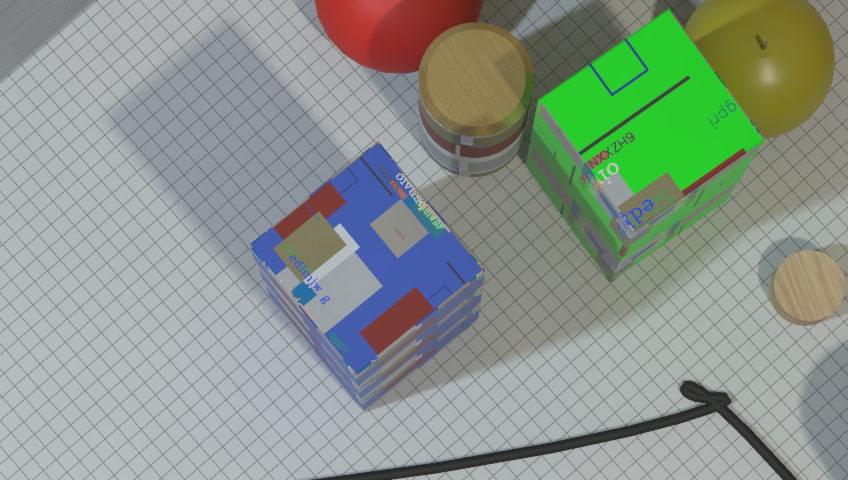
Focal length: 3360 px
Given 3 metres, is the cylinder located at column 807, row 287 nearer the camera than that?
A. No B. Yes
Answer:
B
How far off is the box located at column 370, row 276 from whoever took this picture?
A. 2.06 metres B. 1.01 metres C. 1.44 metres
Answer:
C
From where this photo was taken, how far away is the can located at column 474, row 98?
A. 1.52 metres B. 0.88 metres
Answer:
A
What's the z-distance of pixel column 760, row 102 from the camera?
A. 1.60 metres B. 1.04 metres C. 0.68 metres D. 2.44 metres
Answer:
A
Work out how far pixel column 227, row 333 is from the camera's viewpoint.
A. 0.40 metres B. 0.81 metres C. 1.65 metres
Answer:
C
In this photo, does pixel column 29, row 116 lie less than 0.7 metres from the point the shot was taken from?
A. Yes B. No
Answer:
B
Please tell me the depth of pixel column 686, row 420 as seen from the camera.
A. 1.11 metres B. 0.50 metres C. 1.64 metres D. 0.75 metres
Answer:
C
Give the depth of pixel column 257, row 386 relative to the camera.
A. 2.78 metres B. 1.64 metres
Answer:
B
